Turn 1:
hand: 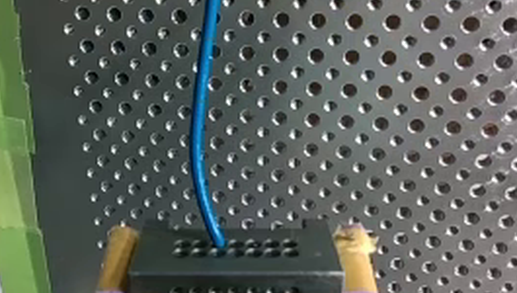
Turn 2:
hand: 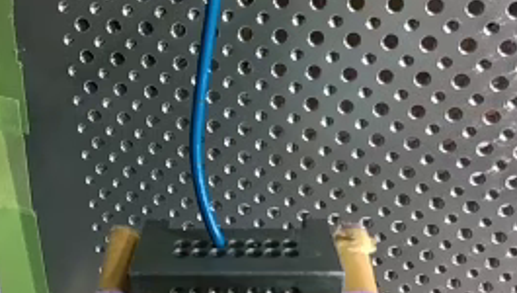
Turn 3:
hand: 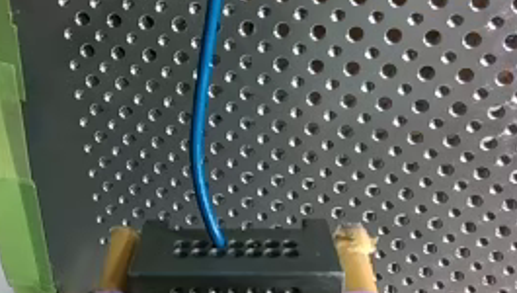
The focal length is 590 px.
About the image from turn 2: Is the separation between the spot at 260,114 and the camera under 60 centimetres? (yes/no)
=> yes
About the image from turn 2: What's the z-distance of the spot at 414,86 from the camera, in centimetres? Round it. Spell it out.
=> thirty-three centimetres
